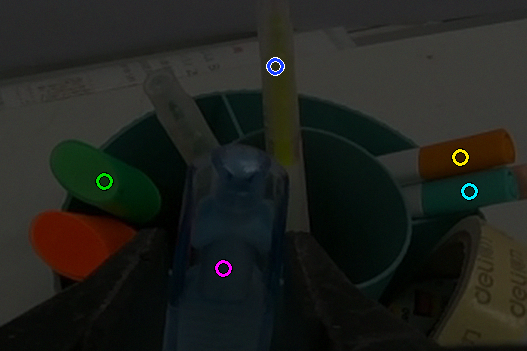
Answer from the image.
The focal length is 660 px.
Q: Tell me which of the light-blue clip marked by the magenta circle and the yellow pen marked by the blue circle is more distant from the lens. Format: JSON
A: {"value": "yellow pen"}
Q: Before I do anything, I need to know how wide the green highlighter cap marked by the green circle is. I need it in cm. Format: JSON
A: {"value_cm": 1.5}
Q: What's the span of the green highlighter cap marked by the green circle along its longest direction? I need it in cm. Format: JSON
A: {"value_cm": 3.9}
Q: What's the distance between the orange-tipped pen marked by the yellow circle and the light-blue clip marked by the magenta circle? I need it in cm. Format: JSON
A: {"value_cm": 11.6}
